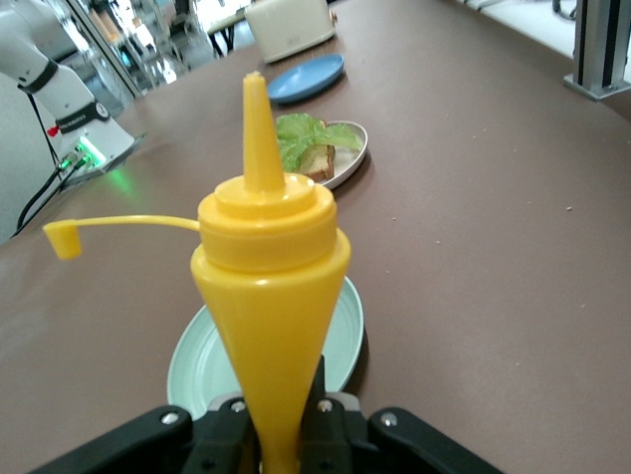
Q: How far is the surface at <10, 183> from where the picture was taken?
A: 45.0 inches
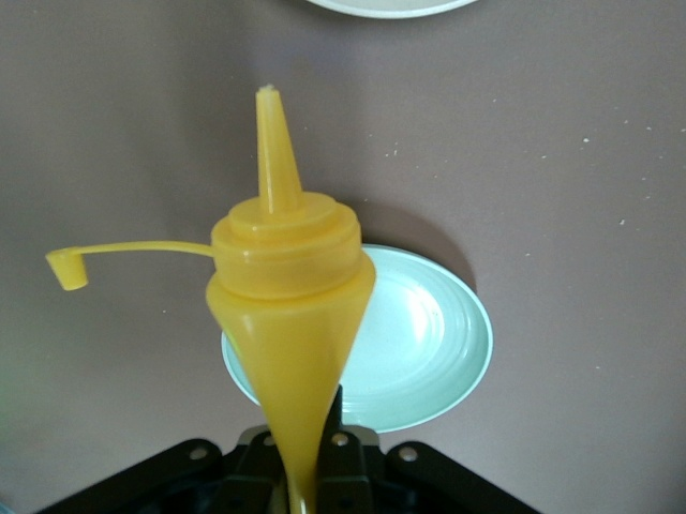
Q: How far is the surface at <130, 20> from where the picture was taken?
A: 7.9 inches
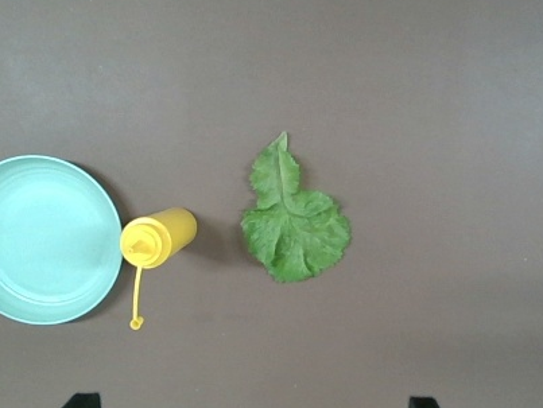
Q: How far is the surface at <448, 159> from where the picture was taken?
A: 23.4 inches
